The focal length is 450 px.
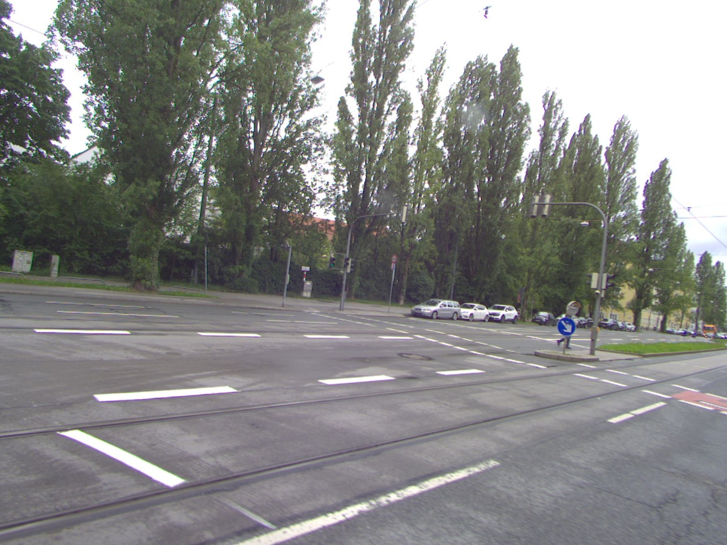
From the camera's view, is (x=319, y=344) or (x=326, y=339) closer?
(x=319, y=344)

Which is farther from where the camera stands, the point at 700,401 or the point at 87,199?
the point at 87,199

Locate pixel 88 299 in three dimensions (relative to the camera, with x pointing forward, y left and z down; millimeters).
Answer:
(15983, 9896, 922)

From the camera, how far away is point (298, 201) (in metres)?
33.4

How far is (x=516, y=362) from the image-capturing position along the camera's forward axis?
11904 mm

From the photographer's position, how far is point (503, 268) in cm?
5405

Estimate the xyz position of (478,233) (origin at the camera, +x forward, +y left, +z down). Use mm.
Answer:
(52283, -13327, -4365)

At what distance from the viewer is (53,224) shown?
23.2 metres

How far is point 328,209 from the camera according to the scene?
1491 inches

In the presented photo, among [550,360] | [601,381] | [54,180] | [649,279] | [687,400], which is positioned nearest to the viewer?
[687,400]

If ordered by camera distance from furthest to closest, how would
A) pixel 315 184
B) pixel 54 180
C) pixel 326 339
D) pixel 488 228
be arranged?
1. pixel 488 228
2. pixel 315 184
3. pixel 54 180
4. pixel 326 339

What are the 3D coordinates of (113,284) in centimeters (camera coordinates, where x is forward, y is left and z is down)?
(2099, 1179, 56)

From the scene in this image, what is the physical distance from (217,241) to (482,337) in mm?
19504

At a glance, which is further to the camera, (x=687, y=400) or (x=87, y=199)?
(x=87, y=199)

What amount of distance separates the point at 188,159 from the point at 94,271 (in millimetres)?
12112

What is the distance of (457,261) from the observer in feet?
186

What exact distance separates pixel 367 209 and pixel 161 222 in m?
18.5

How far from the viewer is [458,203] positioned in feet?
145

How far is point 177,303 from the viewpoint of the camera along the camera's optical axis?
18.9 meters

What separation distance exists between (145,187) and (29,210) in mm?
9717

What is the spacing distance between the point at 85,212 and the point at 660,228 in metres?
83.8

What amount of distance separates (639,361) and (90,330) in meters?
17.1

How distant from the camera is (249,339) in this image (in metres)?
10.1
